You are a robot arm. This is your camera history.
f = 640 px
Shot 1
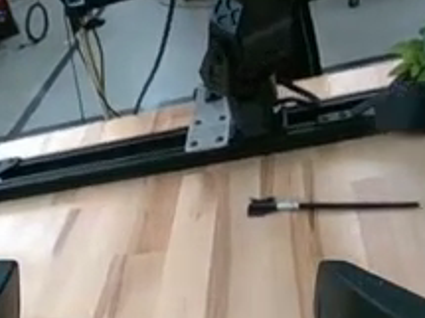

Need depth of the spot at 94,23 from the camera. 1.28 metres
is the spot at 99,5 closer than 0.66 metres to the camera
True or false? false
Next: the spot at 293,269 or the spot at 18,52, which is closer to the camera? the spot at 293,269
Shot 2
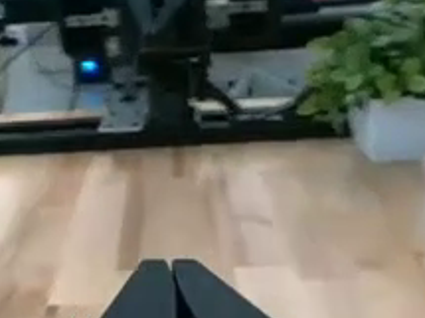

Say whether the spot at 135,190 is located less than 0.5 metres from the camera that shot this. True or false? false
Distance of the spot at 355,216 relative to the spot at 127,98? 0.39 metres
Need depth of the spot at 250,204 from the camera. 0.58 metres
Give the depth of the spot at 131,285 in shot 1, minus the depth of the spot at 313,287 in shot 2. 0.13 metres
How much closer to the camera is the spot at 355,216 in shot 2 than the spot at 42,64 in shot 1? 3.69 metres
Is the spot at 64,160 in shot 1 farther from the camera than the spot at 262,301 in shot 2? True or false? true
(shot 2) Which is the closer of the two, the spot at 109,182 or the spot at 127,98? the spot at 109,182
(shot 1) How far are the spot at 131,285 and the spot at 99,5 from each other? 0.77 metres
